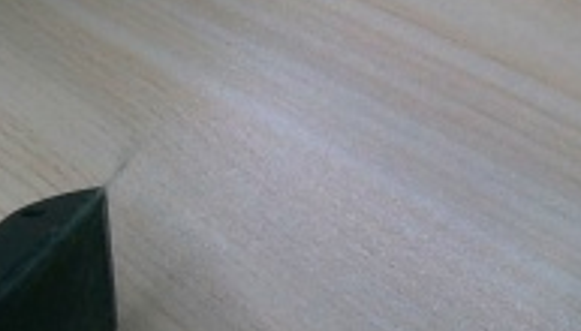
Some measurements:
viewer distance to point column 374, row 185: 111 mm
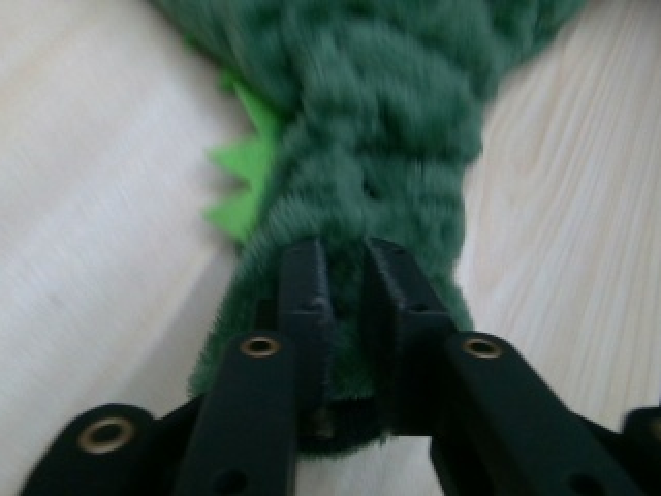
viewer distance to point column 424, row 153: 124 mm
